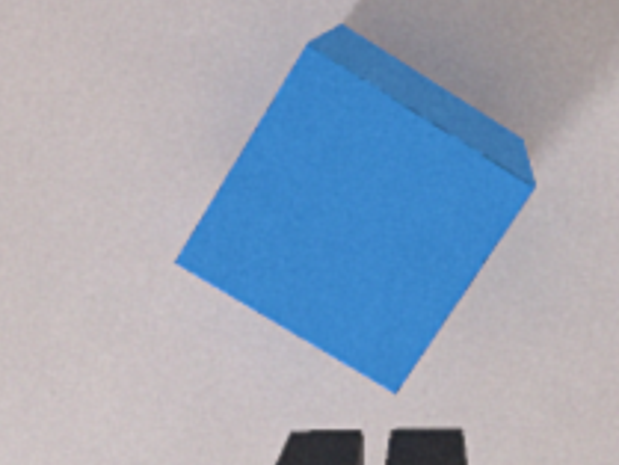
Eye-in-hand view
- What's the distance from my viewpoint to the block at 362,205?
A: 23.8 centimetres
B: 9.5 centimetres
C: 15.0 centimetres
- C
- I need the actual distance from point 205,330 to the block at 362,205, not the on-screen one.
A: 4.1 centimetres
B: 6.5 centimetres
- B
- Tell me the distance from the viewpoint to point 410,134.
A: 3.4 centimetres
B: 14.6 centimetres
C: 7.0 centimetres
- B
- Given 10 centimetres, is point 34,28 nearer the camera than that?
A: Yes
B: No
- B
- In terms of depth, which comes first from the camera: point 137,279 or point 342,122?
A: point 137,279
B: point 342,122
- B
